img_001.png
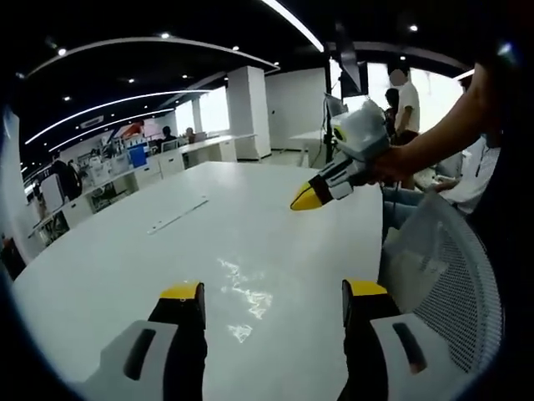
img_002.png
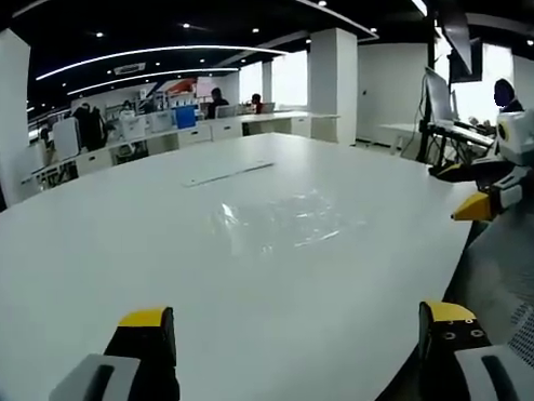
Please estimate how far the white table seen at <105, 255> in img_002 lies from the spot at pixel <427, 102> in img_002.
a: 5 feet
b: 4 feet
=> b
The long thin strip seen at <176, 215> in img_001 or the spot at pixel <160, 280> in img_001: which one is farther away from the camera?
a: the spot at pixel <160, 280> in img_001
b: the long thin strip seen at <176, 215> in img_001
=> b
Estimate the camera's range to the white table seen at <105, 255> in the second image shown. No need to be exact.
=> 1 foot.
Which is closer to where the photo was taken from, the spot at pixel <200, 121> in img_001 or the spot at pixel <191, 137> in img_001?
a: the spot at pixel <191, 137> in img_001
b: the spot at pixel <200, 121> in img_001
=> a
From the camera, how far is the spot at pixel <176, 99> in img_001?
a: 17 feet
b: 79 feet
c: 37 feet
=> a
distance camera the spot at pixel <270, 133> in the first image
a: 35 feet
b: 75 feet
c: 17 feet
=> c
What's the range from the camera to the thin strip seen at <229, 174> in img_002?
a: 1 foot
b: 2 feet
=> b
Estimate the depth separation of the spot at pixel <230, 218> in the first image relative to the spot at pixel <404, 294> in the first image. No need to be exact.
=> 1 foot.
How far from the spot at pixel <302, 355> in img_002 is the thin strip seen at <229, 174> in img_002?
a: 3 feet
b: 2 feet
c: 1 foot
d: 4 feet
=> b
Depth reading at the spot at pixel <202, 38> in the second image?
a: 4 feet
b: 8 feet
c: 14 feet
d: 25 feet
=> c
